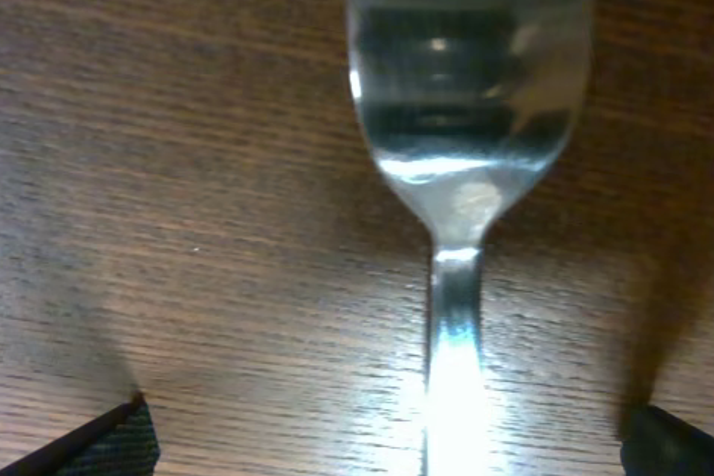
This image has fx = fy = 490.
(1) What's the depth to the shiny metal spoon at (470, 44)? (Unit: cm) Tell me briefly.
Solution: It's about 6.4 cm away.
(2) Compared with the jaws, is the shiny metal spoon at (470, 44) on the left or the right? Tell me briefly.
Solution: Easy: right.
